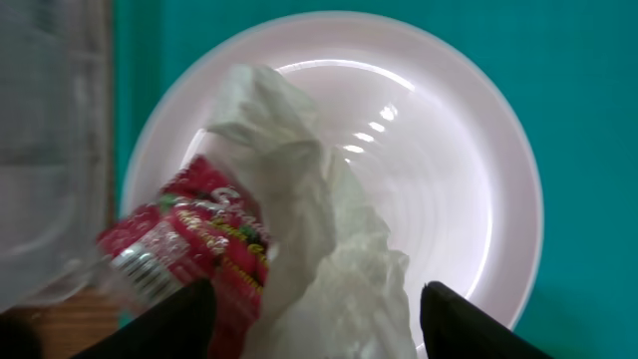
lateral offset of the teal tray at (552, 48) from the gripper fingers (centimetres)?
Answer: 12.5 centimetres to the right
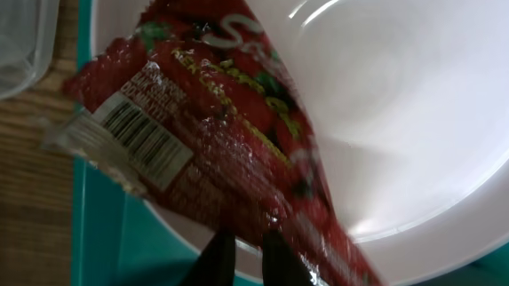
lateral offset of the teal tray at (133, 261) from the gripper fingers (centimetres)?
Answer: 5.9 centimetres to the left
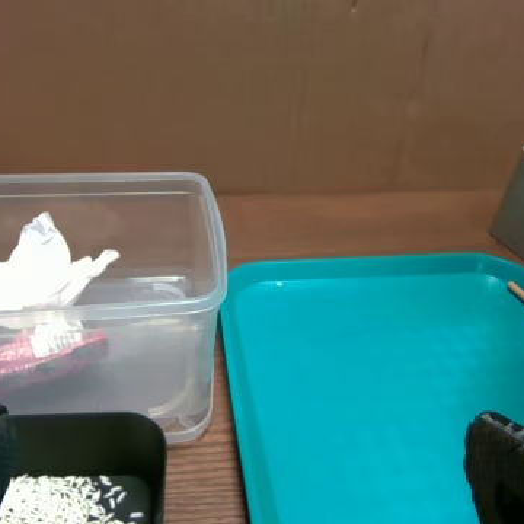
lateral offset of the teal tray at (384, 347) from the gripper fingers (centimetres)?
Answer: 11.2 centimetres to the right
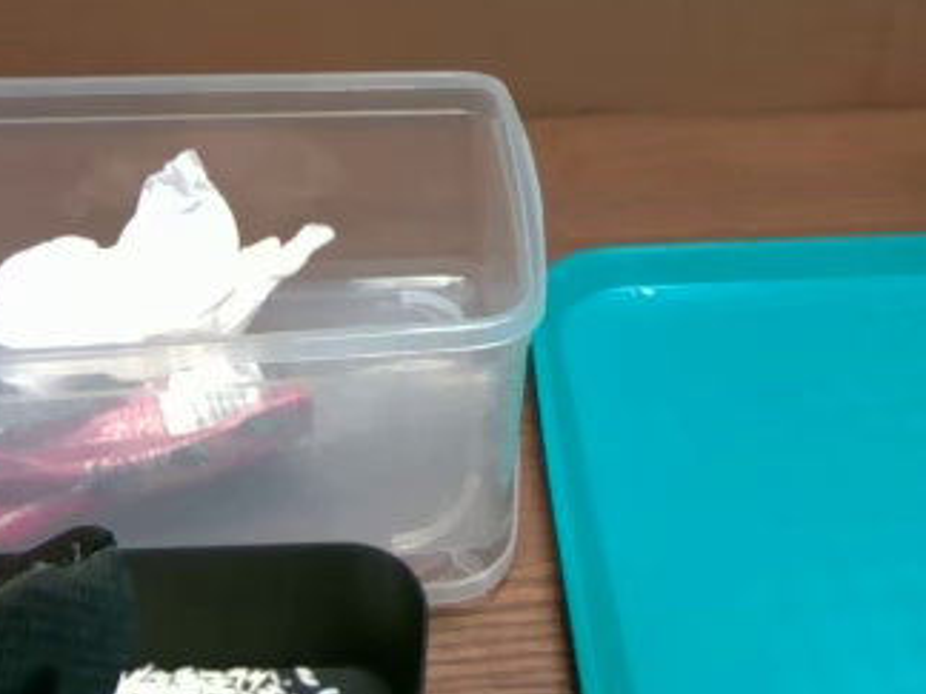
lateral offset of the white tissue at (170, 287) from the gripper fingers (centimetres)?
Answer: 15.1 centimetres to the left
